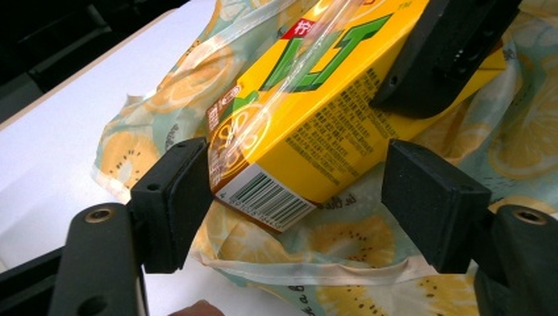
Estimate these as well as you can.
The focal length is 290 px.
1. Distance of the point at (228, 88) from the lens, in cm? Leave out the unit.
14.1
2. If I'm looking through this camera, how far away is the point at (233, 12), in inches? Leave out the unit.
5.9
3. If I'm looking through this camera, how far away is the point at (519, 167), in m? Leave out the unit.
0.138
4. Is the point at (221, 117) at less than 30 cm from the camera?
yep
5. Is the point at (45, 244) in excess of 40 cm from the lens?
nope
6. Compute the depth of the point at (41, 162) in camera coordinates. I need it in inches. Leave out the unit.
11.0
